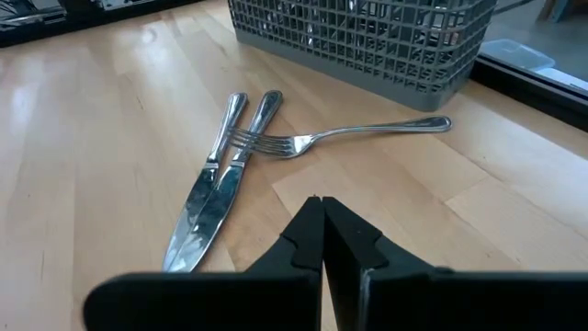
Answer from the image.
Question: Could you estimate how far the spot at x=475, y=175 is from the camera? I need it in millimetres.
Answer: 220mm

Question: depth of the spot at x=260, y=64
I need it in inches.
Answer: 14.9in

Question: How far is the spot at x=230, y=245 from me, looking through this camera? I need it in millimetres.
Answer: 194mm

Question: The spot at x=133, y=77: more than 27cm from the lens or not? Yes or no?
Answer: yes

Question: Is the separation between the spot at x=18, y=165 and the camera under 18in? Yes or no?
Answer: yes

